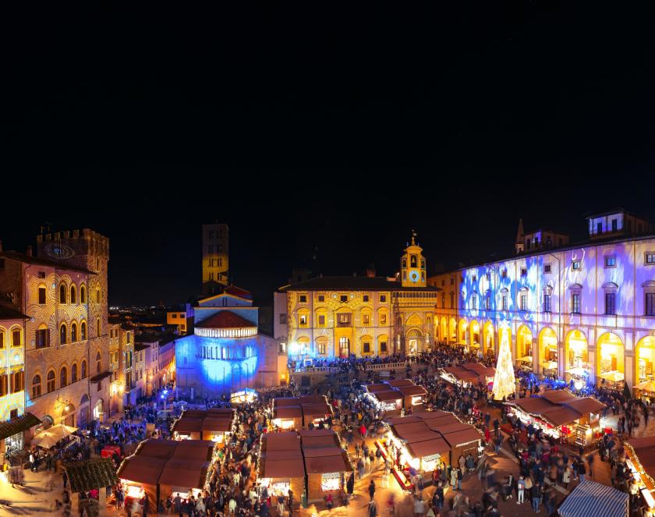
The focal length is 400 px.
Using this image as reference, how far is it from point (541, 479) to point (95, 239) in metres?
32.5

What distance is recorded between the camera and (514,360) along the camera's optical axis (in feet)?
133

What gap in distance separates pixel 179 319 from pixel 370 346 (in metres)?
43.3

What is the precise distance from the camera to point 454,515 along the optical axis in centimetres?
1430

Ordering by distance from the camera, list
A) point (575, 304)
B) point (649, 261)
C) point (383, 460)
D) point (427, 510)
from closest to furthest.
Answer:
1. point (427, 510)
2. point (383, 460)
3. point (649, 261)
4. point (575, 304)

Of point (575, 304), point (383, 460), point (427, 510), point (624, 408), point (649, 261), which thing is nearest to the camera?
point (427, 510)

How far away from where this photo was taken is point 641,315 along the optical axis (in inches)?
1130

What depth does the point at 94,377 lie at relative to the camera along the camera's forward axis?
29688 mm

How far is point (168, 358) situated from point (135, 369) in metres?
11.5

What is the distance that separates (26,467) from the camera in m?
19.4

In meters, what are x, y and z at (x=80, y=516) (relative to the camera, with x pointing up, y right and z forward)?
(-9.83, -9.40, 15.26)

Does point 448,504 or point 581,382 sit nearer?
point 448,504

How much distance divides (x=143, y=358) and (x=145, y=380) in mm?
2406

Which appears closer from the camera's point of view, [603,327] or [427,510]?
[427,510]

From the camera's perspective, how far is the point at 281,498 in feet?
50.8

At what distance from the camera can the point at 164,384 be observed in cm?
4684

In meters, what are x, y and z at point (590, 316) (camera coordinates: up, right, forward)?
(-4.67, 21.29, 32.41)

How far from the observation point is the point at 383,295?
48.8 m

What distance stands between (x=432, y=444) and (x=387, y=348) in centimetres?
3150

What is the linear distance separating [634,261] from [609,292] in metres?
3.03

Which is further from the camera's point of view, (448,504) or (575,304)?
(575,304)

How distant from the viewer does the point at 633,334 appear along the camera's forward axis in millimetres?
29141

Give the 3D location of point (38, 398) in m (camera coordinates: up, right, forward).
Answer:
(-8.06, -16.59, 23.00)
